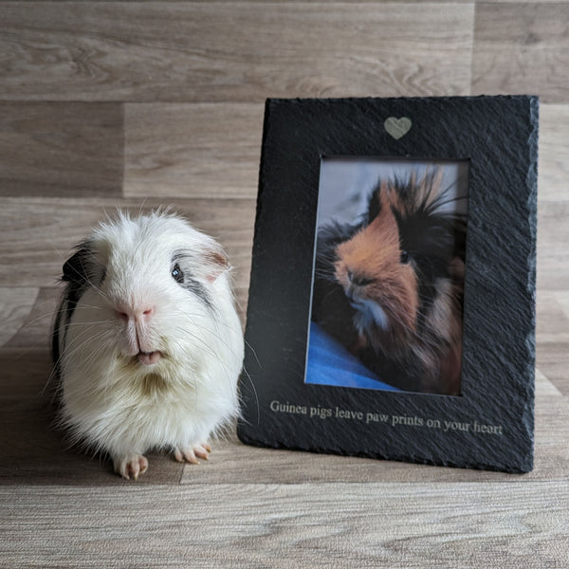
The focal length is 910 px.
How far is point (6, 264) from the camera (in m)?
0.741
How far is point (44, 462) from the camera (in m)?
0.561
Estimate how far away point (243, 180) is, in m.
0.749
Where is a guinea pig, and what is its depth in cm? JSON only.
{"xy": [147, 341], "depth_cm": 50.5}
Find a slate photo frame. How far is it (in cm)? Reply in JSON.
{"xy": [485, 281], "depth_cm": 56.4}
